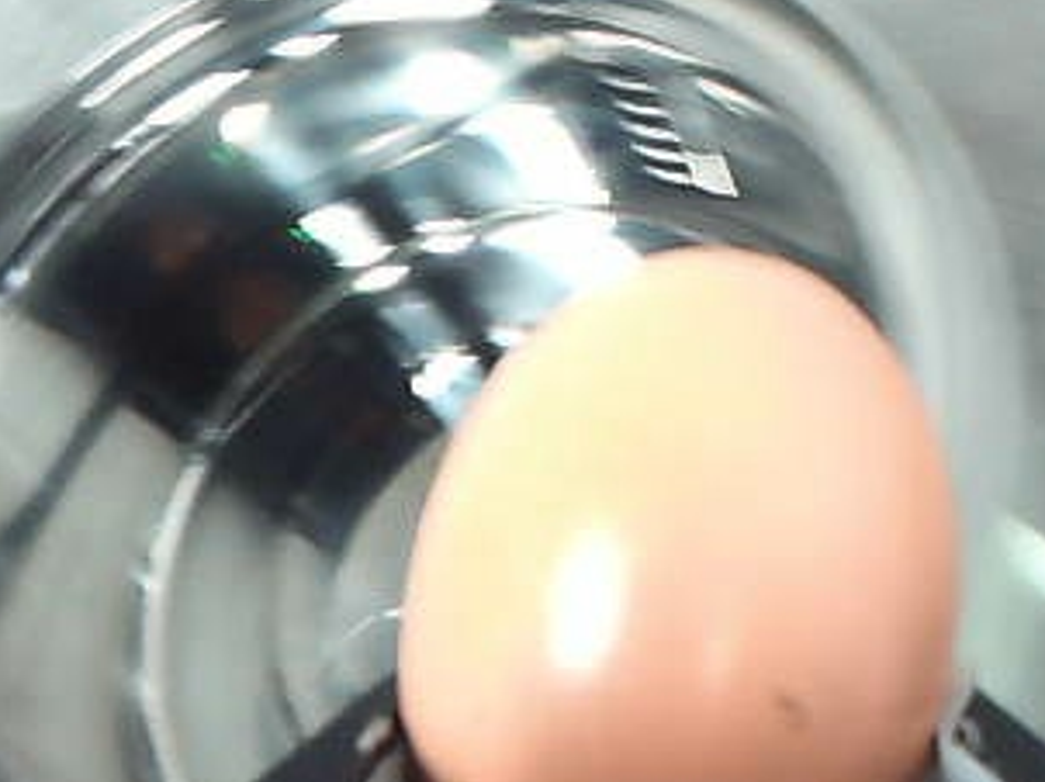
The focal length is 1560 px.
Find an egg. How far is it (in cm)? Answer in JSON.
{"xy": [683, 600], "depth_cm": 10.2}
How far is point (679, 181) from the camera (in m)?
0.368
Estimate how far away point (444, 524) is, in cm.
11.5
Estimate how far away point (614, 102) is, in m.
0.353
